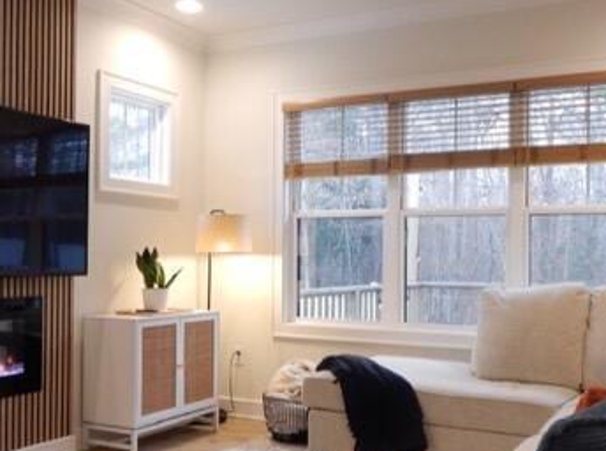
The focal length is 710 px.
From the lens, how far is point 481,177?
4308 mm

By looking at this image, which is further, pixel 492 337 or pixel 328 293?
pixel 328 293

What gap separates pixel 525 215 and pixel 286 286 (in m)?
1.70

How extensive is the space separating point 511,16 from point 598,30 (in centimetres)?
51

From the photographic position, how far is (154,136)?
16.0ft

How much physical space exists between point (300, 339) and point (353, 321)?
0.39 m

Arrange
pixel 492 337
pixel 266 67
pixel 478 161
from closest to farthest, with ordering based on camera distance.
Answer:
pixel 492 337 → pixel 478 161 → pixel 266 67

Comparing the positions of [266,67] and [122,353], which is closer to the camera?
[122,353]

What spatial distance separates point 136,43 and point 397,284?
228cm

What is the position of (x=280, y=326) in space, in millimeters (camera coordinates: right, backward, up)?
(-149, -4864, -701)

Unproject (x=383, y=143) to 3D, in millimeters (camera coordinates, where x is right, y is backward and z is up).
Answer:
(526, -4598, 532)

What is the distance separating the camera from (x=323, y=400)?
3.56 meters

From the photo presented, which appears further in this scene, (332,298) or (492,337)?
(332,298)

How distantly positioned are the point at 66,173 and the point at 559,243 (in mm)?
2837

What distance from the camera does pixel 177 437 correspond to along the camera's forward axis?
440cm

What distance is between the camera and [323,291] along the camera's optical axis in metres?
4.86

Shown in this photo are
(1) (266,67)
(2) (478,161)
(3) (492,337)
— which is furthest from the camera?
(1) (266,67)

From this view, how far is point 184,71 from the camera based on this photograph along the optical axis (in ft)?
16.5

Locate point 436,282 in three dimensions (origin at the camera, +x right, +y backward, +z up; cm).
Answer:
(85, -444, -36)

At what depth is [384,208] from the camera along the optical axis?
4610 mm

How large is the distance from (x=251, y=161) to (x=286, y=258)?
736 mm

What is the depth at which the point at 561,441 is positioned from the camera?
4.17 ft

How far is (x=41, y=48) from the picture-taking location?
394cm
